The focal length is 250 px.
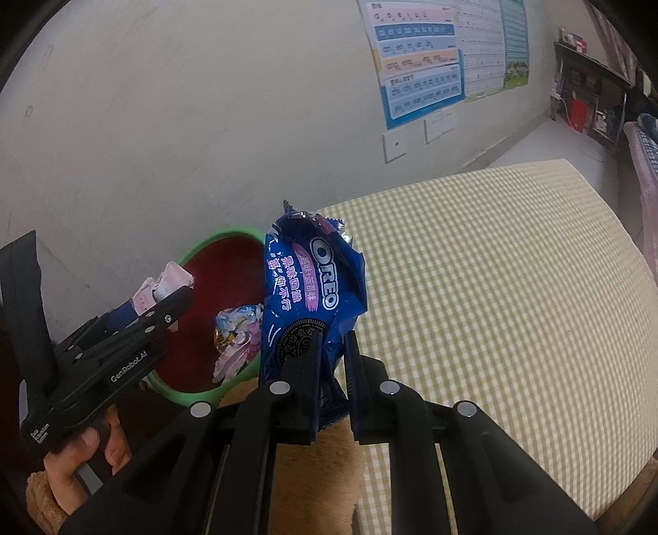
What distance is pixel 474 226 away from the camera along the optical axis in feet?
0.91

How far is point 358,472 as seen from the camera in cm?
15.6

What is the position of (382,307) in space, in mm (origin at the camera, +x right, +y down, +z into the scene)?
(55, 30, 257)

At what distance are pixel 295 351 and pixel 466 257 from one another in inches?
9.16

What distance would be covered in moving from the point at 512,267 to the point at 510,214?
0.300 feet

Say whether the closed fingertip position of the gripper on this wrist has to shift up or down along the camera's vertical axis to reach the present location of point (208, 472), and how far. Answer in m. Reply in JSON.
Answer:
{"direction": "down", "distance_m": 0.017}

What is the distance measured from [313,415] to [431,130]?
32.53 inches

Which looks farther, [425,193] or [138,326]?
[425,193]

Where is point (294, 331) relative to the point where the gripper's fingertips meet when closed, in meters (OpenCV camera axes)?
(-0.018, -0.010, -0.007)

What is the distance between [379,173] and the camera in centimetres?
65.3

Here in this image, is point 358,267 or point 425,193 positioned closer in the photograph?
point 358,267

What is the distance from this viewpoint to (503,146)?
0.94 meters

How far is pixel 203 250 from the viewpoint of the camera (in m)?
0.36

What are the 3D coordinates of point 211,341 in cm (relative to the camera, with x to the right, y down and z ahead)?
(-22.4, 12.0, 43.3)

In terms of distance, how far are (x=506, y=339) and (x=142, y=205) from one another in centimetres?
58.2

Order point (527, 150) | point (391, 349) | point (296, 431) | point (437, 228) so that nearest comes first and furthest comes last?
point (296, 431) < point (391, 349) < point (437, 228) < point (527, 150)

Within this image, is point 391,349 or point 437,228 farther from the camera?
point 437,228

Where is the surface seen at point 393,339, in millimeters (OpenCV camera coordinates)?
(63, 59, 236)

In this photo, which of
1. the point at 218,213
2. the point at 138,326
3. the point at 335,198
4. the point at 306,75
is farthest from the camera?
the point at 335,198

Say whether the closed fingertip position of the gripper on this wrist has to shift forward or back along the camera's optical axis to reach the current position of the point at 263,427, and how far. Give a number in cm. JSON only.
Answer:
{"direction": "back", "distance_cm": 7.2}

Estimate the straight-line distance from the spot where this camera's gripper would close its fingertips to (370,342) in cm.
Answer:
12.1

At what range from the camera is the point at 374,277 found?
27.9 cm

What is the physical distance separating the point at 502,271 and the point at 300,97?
0.46 metres

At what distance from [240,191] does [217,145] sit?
0.11 meters

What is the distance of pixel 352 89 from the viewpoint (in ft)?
1.45

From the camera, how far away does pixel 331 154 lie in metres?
0.54

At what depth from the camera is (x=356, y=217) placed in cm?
33.5
